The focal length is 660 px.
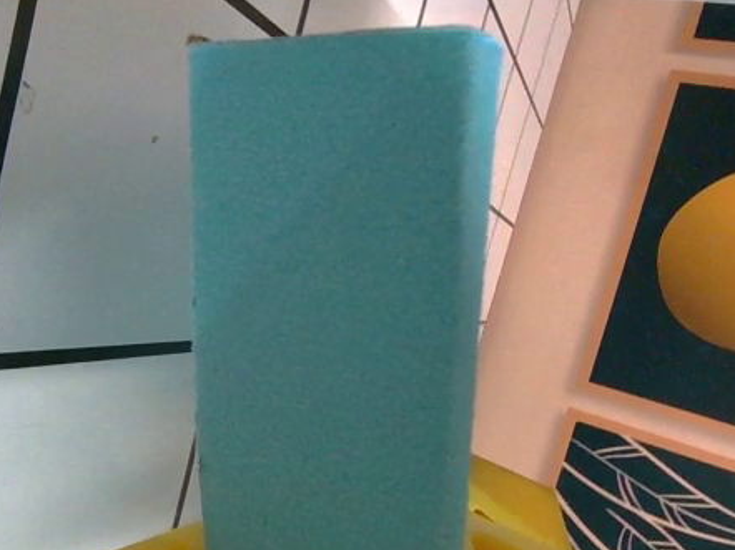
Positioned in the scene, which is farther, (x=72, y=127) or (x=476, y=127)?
(x=72, y=127)

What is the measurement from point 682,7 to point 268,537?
2.444ft

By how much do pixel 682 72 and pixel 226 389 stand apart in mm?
719

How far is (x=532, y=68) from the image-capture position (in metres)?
0.559

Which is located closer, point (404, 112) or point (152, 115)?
point (404, 112)

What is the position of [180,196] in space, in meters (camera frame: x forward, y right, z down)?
(0.179, -0.052, -0.022)

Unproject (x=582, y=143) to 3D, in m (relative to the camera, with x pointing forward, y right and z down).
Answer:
(0.698, 0.218, -0.133)

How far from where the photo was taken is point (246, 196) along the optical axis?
0.061 meters

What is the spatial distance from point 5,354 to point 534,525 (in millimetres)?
134

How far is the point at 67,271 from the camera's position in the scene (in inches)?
5.81

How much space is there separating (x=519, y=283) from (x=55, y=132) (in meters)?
0.615

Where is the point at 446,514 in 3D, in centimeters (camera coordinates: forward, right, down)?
(6.3, 0.8, 2.3)

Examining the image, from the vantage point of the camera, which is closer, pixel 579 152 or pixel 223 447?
pixel 223 447

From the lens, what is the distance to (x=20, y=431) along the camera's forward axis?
0.146 m

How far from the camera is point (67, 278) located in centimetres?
14.8

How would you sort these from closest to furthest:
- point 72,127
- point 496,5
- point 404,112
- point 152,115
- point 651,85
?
point 404,112
point 72,127
point 152,115
point 496,5
point 651,85

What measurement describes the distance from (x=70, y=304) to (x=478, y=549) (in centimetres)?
11.4

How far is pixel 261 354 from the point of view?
0.064 meters

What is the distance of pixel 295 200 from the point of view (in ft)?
0.198

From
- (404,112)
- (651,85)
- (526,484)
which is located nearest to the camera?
(404,112)

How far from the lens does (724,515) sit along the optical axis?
25.42 inches

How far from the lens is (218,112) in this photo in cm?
6.1

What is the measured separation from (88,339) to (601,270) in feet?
1.999
